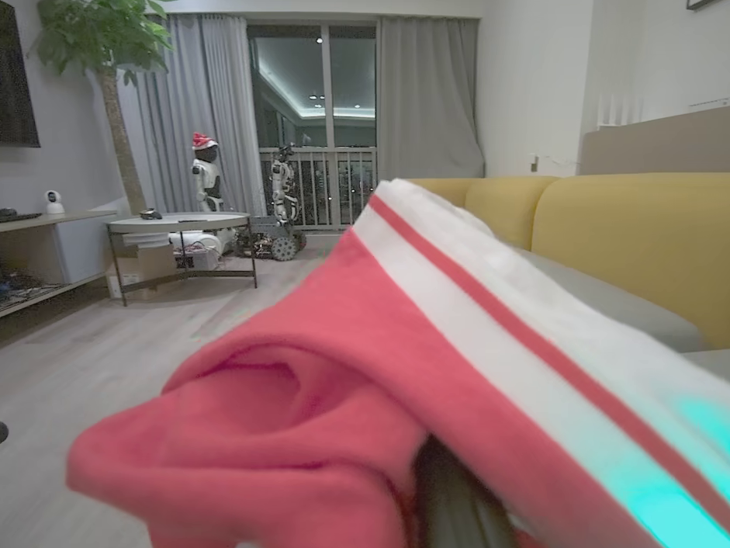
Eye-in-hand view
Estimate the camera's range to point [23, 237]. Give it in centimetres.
I'd say 205.1 cm.
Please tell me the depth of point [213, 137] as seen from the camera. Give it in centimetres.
It's roughly 373.5 cm from the lens.
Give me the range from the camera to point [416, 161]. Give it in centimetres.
Maybe 378.8 cm.
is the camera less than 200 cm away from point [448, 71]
No.
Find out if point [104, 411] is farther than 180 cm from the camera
No.
